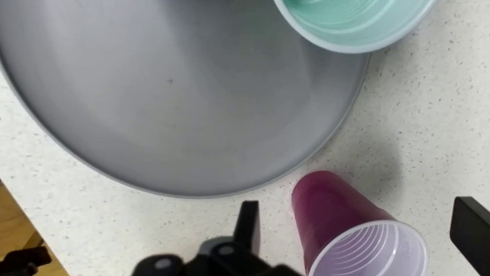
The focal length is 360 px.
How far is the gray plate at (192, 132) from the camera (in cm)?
27.2
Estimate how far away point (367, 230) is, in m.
0.325
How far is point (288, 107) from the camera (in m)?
0.304
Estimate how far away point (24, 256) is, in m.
0.399
